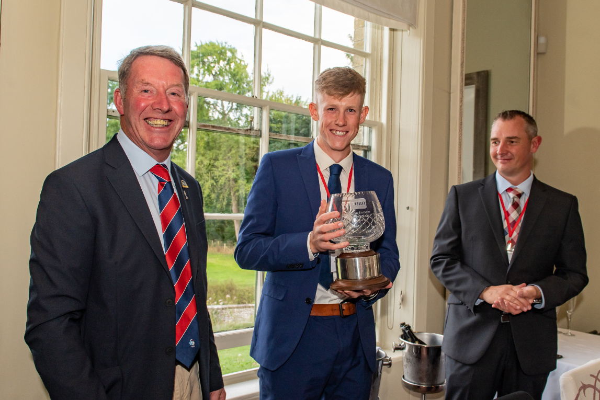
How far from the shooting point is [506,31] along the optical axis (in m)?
3.57

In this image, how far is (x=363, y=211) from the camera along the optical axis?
1.39 metres

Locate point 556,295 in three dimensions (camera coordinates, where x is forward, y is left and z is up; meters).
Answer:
(2.09, -1.23, -0.46)

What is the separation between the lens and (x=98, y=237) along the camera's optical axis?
109cm

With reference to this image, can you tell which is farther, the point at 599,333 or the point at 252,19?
the point at 599,333

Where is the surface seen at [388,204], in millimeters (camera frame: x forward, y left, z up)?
(1765, -360, -19)

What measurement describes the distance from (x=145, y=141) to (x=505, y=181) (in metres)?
1.97

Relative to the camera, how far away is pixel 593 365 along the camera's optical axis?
1504 millimetres

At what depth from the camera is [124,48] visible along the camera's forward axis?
1.86 meters

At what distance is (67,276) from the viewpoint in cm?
103

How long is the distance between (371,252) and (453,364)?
3.85ft

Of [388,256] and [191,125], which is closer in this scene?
[388,256]

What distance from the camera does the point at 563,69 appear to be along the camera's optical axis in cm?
391

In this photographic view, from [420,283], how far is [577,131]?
87.4 inches

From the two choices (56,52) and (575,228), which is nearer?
(56,52)

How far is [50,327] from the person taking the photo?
1005 mm

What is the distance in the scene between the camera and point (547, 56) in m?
4.00

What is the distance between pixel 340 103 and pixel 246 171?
2.63 ft

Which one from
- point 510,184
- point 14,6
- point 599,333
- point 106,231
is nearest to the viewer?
point 106,231

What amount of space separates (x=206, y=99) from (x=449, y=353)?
5.79ft

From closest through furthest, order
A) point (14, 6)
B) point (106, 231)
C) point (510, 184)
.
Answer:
point (106, 231), point (14, 6), point (510, 184)

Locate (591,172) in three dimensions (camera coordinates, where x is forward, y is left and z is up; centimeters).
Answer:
(370, -248, 24)

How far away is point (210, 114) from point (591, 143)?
3318mm
